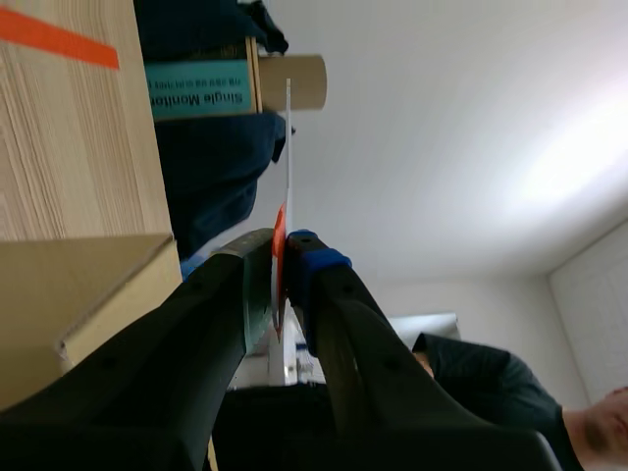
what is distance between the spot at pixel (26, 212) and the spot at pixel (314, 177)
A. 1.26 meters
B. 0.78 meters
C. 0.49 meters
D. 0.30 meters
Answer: A
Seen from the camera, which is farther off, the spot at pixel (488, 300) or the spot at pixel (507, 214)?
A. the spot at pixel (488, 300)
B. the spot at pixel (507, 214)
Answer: A
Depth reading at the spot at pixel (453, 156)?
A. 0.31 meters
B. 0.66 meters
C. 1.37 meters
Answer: C
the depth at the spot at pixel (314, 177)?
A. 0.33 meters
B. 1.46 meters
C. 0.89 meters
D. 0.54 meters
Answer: B
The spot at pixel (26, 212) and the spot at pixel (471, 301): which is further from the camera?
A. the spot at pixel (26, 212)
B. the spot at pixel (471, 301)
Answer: B
